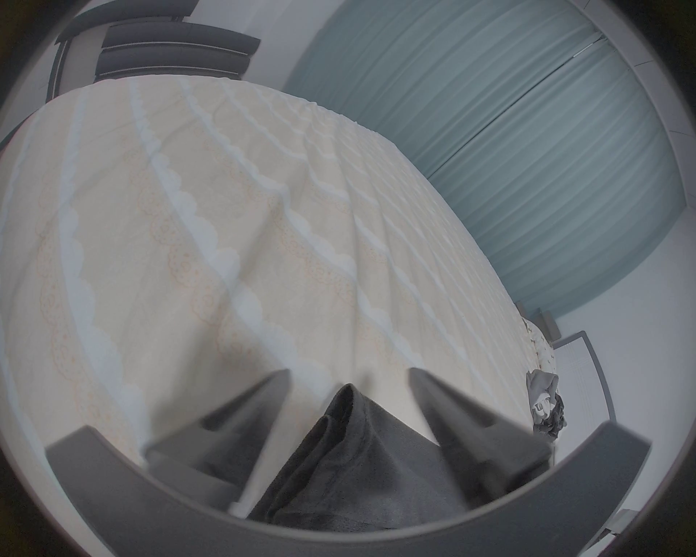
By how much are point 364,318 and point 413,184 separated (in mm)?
599

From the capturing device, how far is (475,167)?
104.9 cm

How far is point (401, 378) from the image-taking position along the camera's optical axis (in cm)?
13.9

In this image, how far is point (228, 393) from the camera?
0.07 m

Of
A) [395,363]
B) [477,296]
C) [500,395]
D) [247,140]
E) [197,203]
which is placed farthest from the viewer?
[477,296]

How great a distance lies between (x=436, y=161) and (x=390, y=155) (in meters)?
0.78

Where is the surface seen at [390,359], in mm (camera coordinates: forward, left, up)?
(141, -35, -65)

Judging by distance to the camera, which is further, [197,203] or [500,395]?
[500,395]

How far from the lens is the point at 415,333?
0.584ft

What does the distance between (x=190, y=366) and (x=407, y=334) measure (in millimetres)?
165

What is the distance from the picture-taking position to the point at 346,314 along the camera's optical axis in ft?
0.44

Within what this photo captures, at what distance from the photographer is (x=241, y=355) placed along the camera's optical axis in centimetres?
8.3

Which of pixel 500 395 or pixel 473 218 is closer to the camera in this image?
pixel 500 395

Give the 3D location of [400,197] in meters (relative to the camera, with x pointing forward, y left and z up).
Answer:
(0.386, -0.118, 0.178)

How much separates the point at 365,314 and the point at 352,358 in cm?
3.9

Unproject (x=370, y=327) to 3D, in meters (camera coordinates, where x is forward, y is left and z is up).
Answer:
(0.145, -0.019, -0.038)

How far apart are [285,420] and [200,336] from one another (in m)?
0.06

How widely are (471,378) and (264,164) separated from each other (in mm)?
361

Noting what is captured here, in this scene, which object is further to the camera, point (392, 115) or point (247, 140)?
point (392, 115)

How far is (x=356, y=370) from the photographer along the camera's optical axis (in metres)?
0.12

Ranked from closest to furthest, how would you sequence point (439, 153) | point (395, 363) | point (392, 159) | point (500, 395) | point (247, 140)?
point (395, 363) → point (247, 140) → point (500, 395) → point (392, 159) → point (439, 153)

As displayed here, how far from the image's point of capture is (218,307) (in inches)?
3.38

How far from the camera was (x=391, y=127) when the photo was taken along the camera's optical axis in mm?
1186
